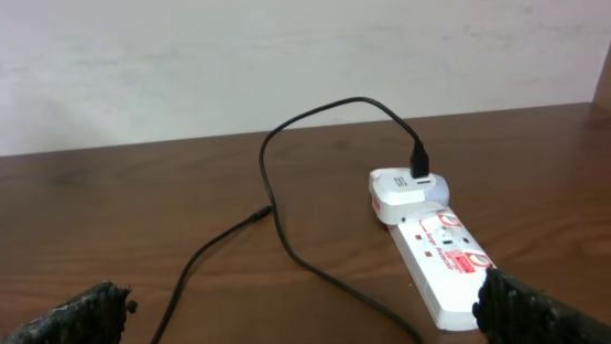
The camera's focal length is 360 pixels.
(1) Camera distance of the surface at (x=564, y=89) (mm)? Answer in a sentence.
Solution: The camera is 644 millimetres from the surface at (x=564, y=89).
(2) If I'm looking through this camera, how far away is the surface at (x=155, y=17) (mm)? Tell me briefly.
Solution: Close to 519 millimetres.
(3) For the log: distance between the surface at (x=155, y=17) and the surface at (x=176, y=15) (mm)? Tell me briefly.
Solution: Roughly 31 millimetres.
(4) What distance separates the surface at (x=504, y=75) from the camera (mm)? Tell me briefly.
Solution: 620 millimetres.
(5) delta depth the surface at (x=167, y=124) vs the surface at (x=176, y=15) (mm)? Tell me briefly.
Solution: 79 millimetres.
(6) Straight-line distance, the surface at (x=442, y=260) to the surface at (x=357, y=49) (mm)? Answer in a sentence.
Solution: That's roughly 385 millimetres.
